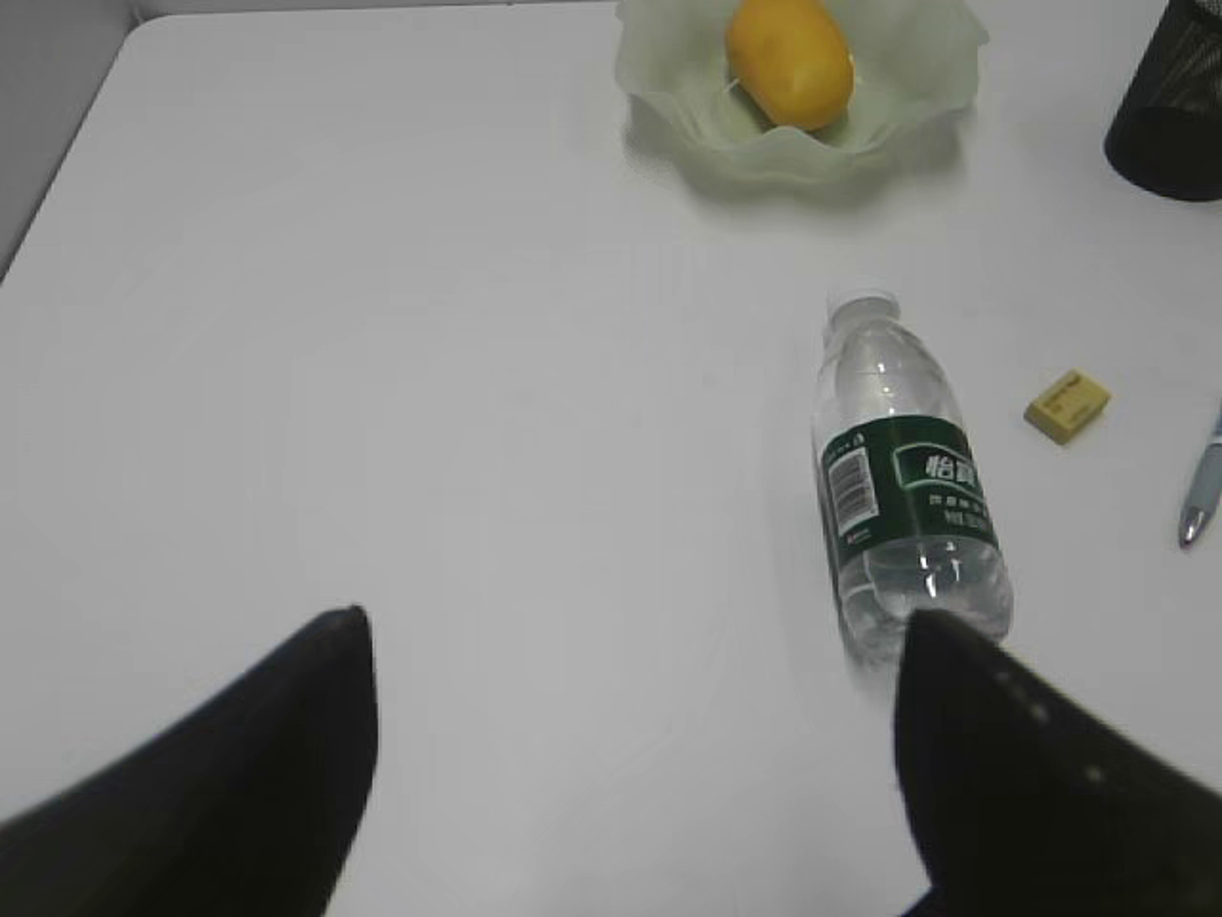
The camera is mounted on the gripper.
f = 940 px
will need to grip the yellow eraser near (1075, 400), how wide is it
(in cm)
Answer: I'd put it at 2.2 cm.
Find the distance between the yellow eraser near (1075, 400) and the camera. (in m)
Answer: Roughly 0.430 m.
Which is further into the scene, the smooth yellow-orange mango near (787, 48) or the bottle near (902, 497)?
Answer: The smooth yellow-orange mango is further.
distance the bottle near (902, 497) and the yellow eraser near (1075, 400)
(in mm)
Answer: It's about 137 mm.
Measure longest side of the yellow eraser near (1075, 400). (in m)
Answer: It's 0.034 m long.
